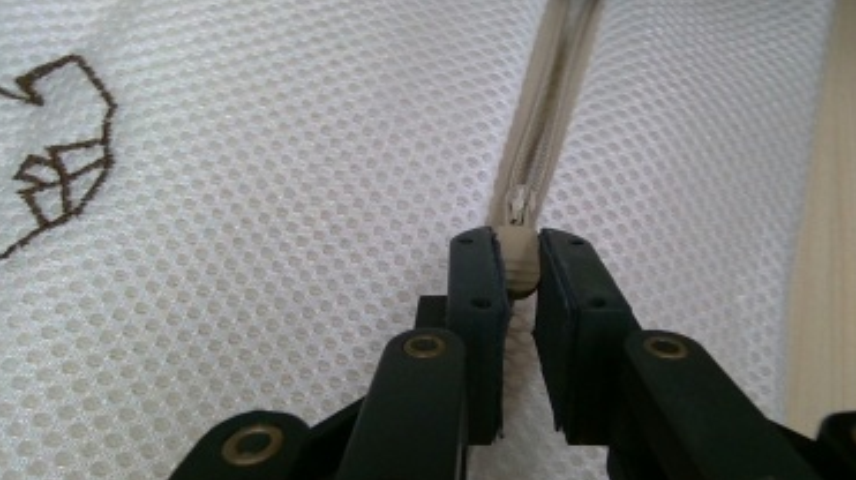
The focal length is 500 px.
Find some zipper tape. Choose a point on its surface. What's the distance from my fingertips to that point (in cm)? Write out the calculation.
Where the fingertips would meet: at (527, 281), depth ≈ 11.2 cm
Zipper tape: at (559, 91), depth ≈ 14.7 cm
Ahead = object depth - fingertip depth = 14.7 - 11.2 = 3.5 cm
Right of the fingertips ≈ 1.3 cm
Down from the fingertips ≈ -5.5 cm
Total distance = sqrt(ahead^2 + right^2 + down^2) = sqrt(3.5^2 + 1.3^2 + (-5.5)^2) = 6.6 cm
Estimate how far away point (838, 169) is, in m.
0.156
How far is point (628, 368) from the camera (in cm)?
7.0
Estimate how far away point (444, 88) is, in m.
0.143
